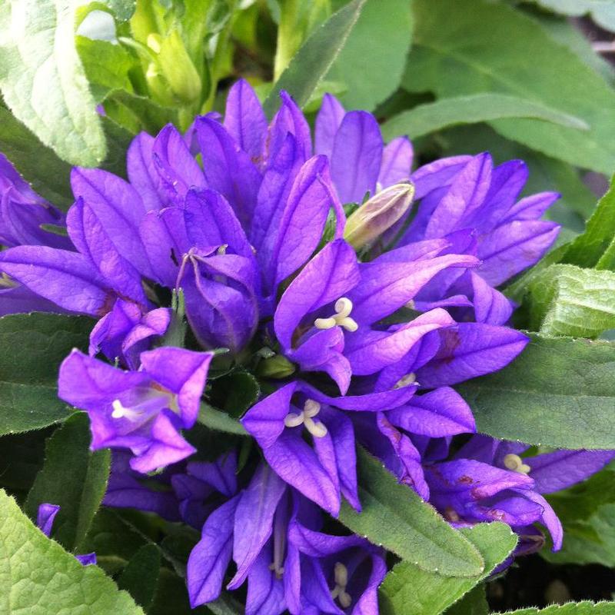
<question>To grasp the yellow-green bud sheath at (172, 69), what opening width is needed (metres)? Just the number.</question>
<answer>0.011</answer>
<question>To grasp the veined petal at (397, 284), what opening width is needed (metres)? Just the number.</question>
<answer>0.009</answer>
<question>To grasp the purple flower at (138, 403), what opening width is needed (metres)? Just the number.</question>
<answer>0.023</answer>
<question>how long the veined petal at (397, 284) is (metres)? Just the number.</question>
<answer>0.024</answer>
